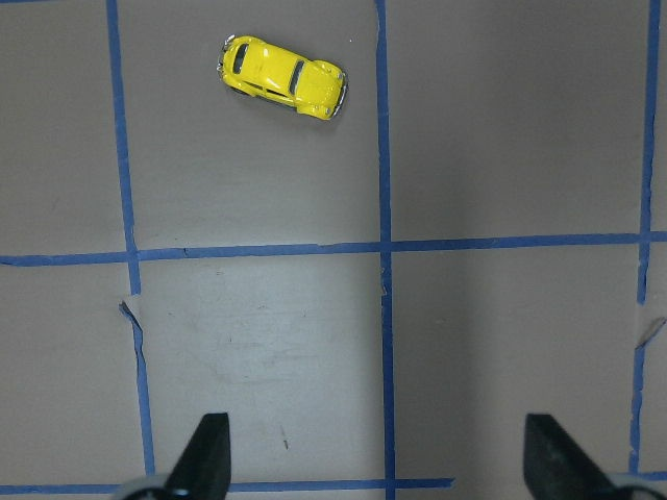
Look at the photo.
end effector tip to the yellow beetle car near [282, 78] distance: 0.332 m
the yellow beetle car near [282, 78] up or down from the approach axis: up
